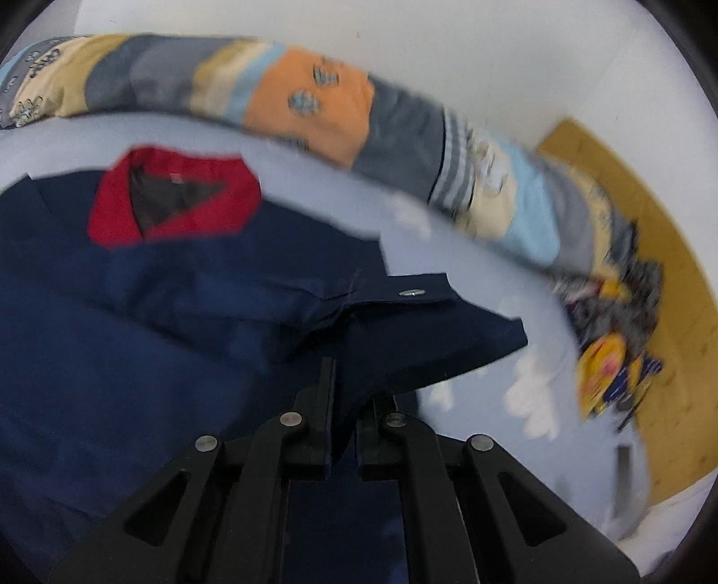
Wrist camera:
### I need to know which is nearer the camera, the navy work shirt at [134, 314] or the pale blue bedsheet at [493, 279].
the navy work shirt

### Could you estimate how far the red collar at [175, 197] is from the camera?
21.4 cm

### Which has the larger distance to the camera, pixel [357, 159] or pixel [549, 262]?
pixel [549, 262]

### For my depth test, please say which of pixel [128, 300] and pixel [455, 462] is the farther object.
pixel [128, 300]

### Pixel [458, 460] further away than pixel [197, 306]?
nope

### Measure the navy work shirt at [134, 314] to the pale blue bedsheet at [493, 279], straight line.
44.7 cm

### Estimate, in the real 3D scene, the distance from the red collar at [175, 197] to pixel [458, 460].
28.1 cm

